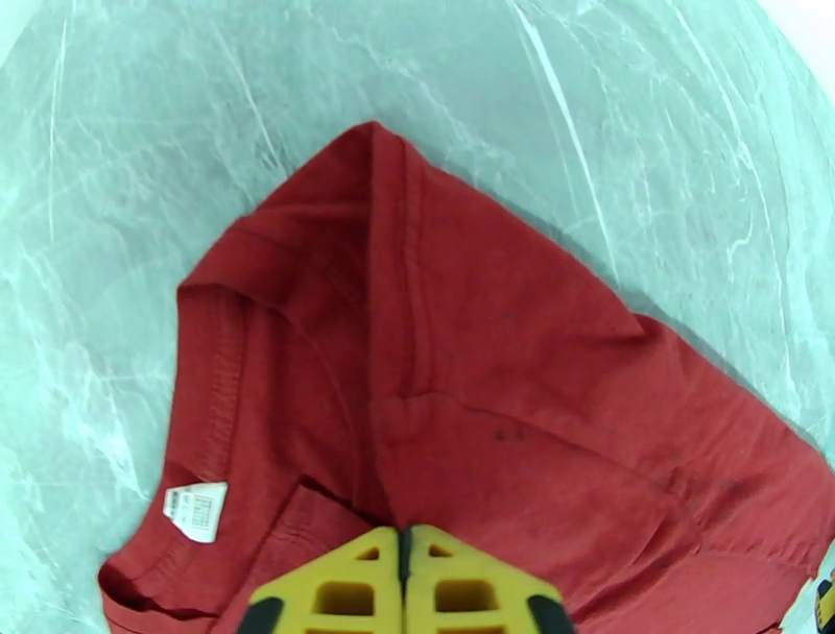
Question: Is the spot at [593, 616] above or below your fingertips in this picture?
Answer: below

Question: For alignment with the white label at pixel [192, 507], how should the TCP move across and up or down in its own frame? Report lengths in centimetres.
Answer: 8.0 cm left and 3.6 cm down

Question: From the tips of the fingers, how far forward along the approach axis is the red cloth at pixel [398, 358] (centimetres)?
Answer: 6.4 cm

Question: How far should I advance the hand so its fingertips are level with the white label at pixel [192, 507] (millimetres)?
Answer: 33 mm

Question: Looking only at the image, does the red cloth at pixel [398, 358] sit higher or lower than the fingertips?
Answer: higher

